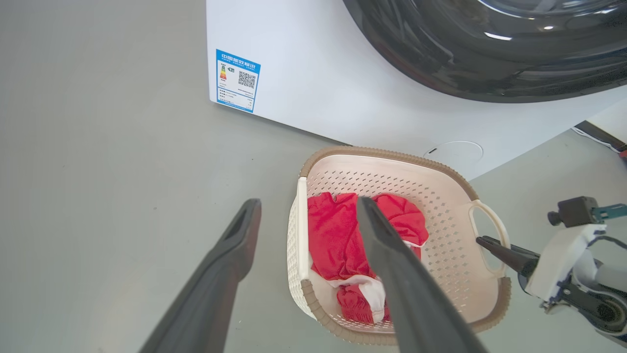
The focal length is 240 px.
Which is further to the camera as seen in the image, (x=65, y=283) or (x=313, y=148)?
(x=313, y=148)

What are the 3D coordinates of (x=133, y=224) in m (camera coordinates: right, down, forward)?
(-0.253, 0.054, 0.339)

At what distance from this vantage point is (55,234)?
0.991ft

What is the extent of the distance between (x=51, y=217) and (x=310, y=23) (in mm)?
425

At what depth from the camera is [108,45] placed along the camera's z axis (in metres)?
0.442

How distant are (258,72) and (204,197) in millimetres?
213

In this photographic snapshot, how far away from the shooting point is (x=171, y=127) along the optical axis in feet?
1.369

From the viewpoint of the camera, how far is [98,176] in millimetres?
349

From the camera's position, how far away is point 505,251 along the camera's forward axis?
13.56 inches

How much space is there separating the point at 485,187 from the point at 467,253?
335mm

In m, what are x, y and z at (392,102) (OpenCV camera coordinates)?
(0.134, -0.141, 0.404)

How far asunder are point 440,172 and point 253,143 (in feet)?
1.108

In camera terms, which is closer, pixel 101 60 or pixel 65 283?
pixel 65 283

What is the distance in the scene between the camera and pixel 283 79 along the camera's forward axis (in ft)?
1.254

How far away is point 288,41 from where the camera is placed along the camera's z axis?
12.92 inches

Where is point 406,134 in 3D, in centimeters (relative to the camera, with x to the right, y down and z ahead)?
(18.2, -10.2, 46.8)

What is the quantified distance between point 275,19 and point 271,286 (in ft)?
1.212

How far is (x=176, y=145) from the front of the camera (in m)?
0.407

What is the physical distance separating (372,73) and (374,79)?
1.1 centimetres

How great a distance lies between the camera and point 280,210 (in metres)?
0.422
